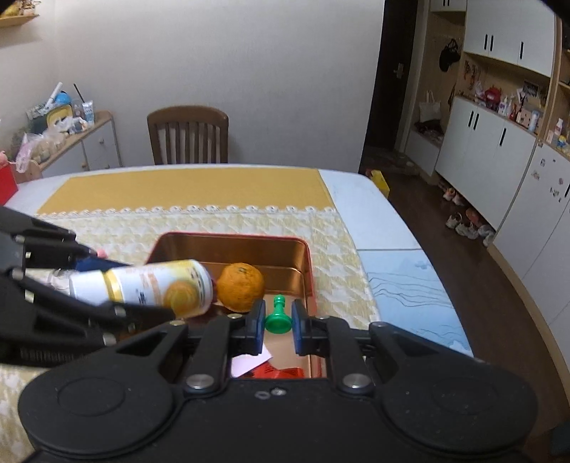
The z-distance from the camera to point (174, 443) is 3.6 centimetres.
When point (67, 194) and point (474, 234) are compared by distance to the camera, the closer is point (67, 194).
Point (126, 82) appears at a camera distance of 93.5 centimetres.
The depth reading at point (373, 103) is 254.1 centimetres.
